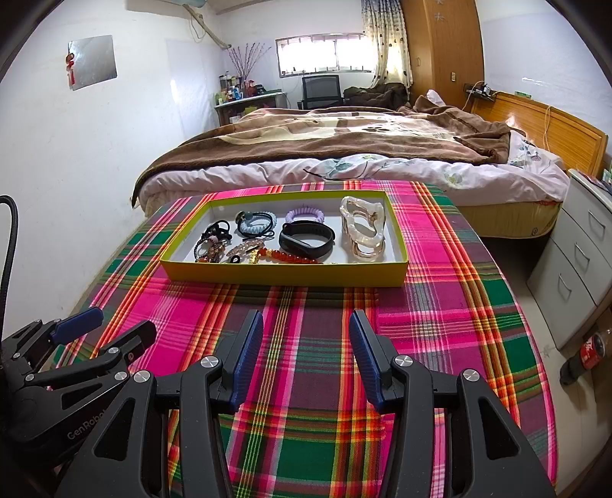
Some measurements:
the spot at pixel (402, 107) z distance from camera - 164 cm.
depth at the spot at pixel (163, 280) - 27 cm.
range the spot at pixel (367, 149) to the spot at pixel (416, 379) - 79 cm.
